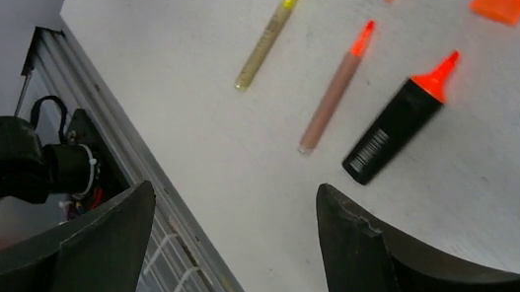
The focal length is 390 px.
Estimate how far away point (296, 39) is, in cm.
31.4
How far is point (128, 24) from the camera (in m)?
0.483
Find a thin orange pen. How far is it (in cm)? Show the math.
Position in the image: (345, 71)
Edge pixels: (303, 153), (372, 21)
Size in the image = √((372 - 303)² + (153 - 21)²) = 149 px
Physical size ≈ 10.5 cm
Depth = focal length × physical size / size in the image = 390 × 10.5 / 149 = 27.5 cm
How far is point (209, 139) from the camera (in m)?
0.375
